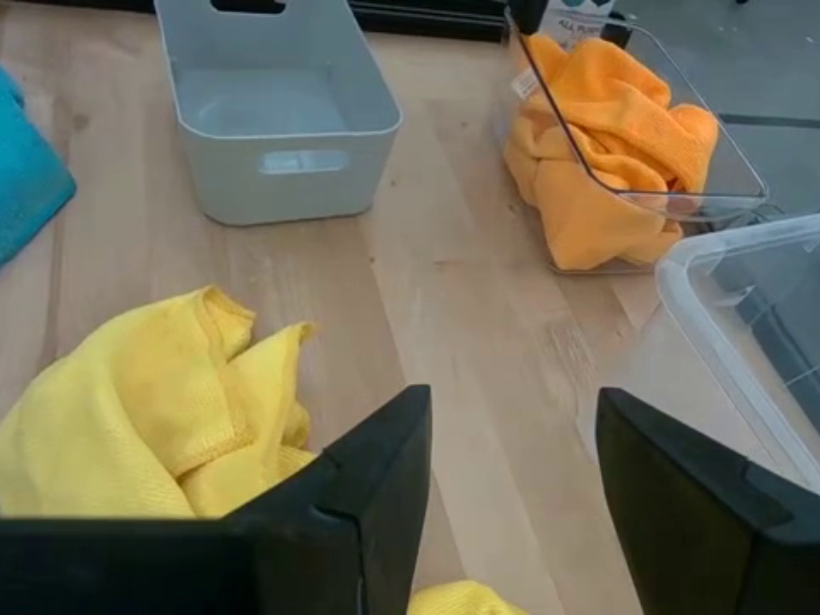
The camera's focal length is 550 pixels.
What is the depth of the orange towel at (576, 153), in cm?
43.7
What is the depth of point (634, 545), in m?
0.087
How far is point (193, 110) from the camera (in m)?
0.430
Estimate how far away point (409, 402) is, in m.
0.094
